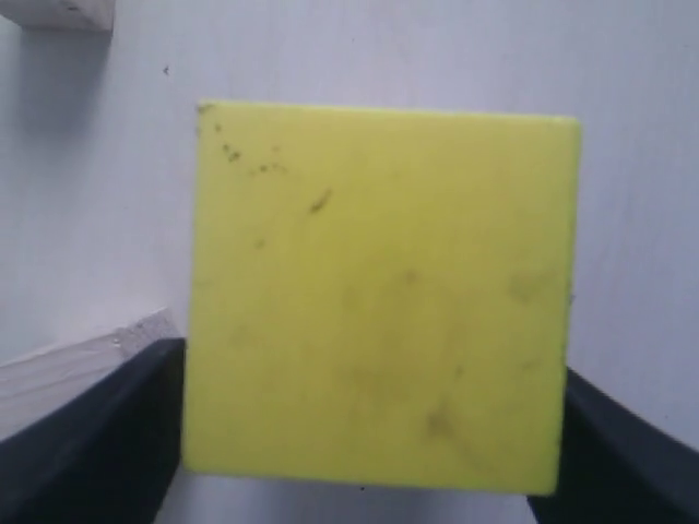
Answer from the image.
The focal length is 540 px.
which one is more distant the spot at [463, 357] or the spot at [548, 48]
spot at [548, 48]
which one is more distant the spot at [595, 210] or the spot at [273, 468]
spot at [595, 210]
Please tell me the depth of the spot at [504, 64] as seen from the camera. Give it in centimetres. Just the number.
22.1
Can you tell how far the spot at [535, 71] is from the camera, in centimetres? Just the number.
22.0
